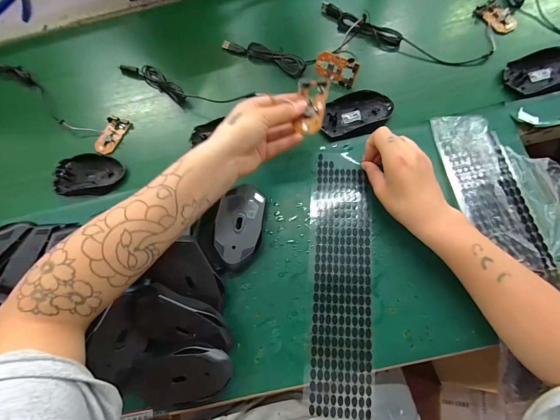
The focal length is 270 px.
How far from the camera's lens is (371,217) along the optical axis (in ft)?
1.19

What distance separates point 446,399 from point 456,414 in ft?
0.12

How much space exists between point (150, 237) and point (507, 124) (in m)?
0.49

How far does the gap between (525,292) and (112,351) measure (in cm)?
44.5

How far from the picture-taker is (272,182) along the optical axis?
1.306 feet

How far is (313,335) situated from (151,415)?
0.708 ft

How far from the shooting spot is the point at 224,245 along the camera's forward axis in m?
0.34

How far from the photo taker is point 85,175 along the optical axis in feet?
1.42

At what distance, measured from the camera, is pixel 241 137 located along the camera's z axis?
27.6 cm

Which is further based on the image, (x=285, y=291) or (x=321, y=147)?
(x=321, y=147)

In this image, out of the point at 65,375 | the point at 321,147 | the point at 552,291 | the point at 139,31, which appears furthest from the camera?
the point at 139,31

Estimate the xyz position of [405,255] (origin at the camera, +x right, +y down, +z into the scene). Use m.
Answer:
(0.160, 0.058, 0.342)

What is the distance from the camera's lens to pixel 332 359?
31.8 centimetres

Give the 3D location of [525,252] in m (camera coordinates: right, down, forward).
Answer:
(0.297, 0.052, 0.323)

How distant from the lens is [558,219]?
339 millimetres

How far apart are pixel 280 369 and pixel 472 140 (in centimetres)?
38.8

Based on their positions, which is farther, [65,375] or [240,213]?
[240,213]

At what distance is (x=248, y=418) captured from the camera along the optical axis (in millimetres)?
359

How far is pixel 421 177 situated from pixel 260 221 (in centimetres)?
19.9

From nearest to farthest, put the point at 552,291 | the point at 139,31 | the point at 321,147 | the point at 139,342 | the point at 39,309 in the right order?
the point at 39,309, the point at 552,291, the point at 139,342, the point at 321,147, the point at 139,31

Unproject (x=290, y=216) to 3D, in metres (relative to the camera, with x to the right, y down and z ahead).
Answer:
(0.015, 0.009, 0.375)

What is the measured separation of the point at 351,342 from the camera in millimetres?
322
